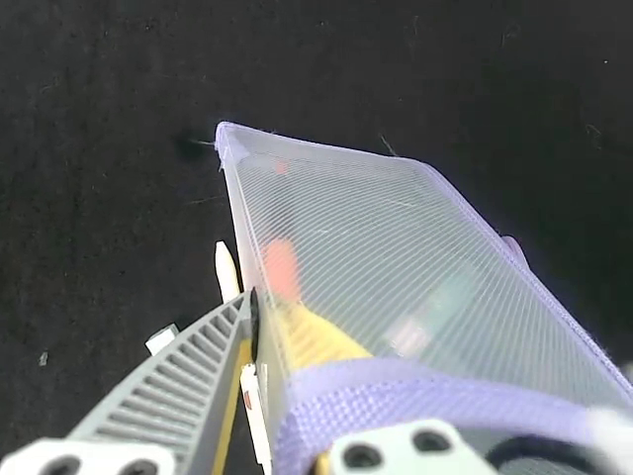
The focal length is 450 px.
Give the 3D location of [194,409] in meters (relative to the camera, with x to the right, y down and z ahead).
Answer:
(-0.024, 0.035, 0.090)

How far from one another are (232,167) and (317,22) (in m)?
0.135

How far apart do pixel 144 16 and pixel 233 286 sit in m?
0.191

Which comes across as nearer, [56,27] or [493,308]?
[493,308]

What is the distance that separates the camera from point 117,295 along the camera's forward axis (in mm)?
287

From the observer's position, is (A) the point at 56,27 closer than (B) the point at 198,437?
No

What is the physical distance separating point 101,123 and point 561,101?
1.023 ft

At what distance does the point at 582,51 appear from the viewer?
0.314 meters

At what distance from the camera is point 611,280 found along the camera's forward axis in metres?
0.303

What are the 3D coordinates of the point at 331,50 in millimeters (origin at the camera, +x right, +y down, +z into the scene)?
(11, -126, 306)

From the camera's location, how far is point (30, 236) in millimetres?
288

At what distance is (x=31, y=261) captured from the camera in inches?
11.29

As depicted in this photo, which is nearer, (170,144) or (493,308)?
(493,308)

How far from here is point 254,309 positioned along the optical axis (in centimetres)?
13.4

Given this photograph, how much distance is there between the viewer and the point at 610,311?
301 millimetres

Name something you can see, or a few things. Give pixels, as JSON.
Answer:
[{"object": "floppy mesh pouch", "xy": [396, 268]}]

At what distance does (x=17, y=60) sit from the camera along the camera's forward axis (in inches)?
11.65

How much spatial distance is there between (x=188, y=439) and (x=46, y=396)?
0.830ft
